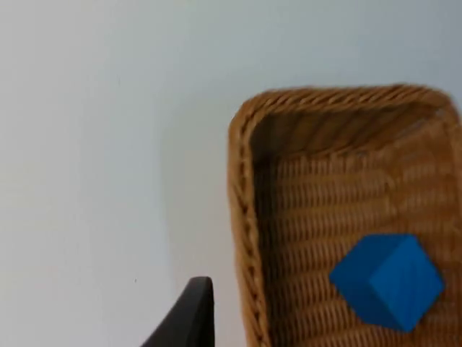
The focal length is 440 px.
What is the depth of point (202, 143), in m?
0.341
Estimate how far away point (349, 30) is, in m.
0.399
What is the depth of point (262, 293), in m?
0.279
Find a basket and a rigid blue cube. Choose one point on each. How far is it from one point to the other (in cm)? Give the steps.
Basket: pixel (333, 166), depth ≈ 37.3 cm
Rigid blue cube: pixel (387, 278), depth ≈ 31.7 cm
Difference across the image ≈ 8.5 cm
Depth difference = 37.3 - 31.7 = 5.6 cm
Total distance = √(difference across the image² + depth difference²) = √(8.5² + 5.6²) = 10.2 cm
